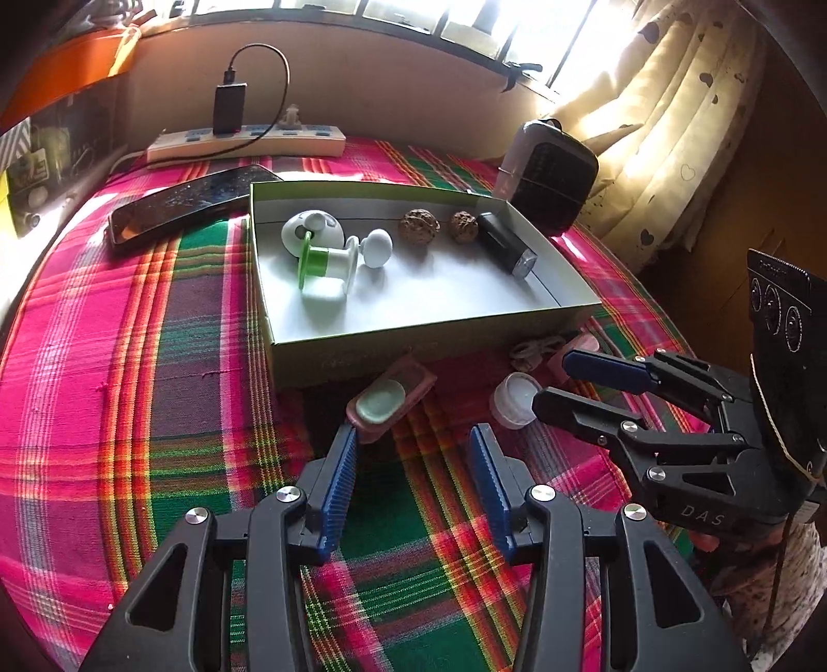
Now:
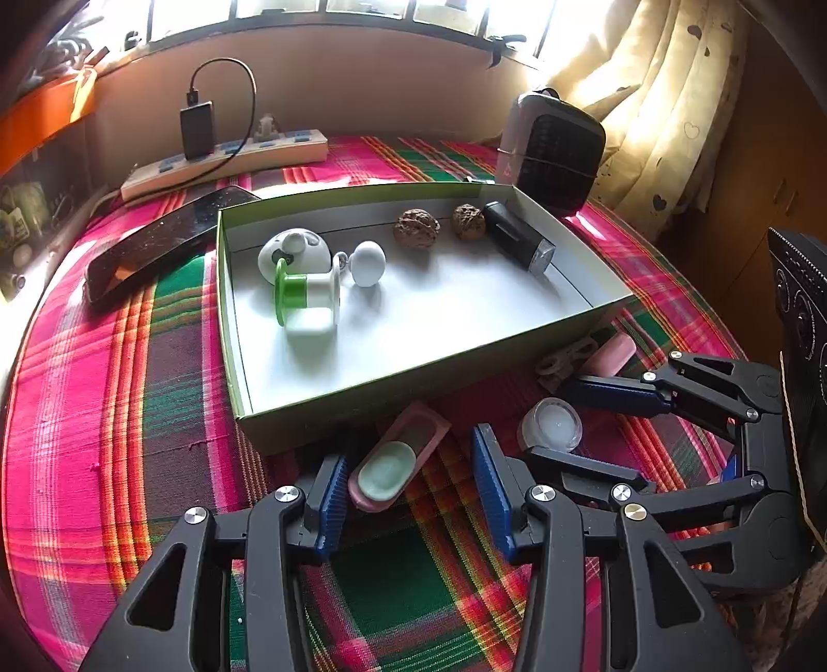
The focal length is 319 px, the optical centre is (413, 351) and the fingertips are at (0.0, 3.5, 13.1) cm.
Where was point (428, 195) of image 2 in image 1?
[431, 199]
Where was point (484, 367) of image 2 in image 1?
[468, 339]
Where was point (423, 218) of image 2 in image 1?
[426, 217]
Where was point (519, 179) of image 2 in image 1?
[513, 197]
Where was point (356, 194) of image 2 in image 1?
[370, 189]
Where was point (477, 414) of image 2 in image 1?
[459, 380]
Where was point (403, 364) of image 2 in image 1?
[404, 323]
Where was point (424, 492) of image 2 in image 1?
[408, 433]
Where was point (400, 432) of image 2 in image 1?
[394, 374]
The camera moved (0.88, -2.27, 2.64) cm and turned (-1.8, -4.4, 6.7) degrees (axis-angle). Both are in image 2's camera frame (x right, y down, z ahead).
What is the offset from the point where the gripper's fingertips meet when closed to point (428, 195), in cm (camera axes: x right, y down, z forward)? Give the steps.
In image 1: (431, 199)
Lens distortion: too large to triangulate
Depth by eye: about 22.1 cm
Right of the camera: about 1.1 cm
Down from the camera: about -11.8 cm
Offset = (right, down, depth) - fingertips = (1.1, -11.8, 22.1) - (0.0, 3.5, 13.1) = (1.1, -15.3, 9.0) cm
Between the fingers? no
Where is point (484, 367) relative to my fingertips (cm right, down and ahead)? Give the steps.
In image 1: (468, 339)
Lens distortion: small
Without the rotation = (468, 339) rotated by (1.8, 4.4, -6.7) degrees = (491, 321)
Disparity in y = 321 - 367 = -46 px
Pixels from centre = 321 - 351 = -30 px
Depth = (focal length * move down - pixels from centre * move ahead) / disparity = (319 * (-2.27) - (-30) * 2.64) / (-46) = (-724.13 - (-79.2)) / (-46) = -644.93 / (-46) = 14.0 cm
Right of the camera = (x - centre x) * depth / focal length = (484 - 413) * 14.0 / 319 = 3.1 cm
Down from the camera = (y - centre y) * depth / focal length = (367 - 351) * 14.0 / 319 = 0.7 cm
Offset = (right, down, depth) - fingertips = (3.1, 0.7, 14.0) - (0.0, 3.5, 13.1) = (3.1, -2.8, 0.9) cm
Between the fingers? no
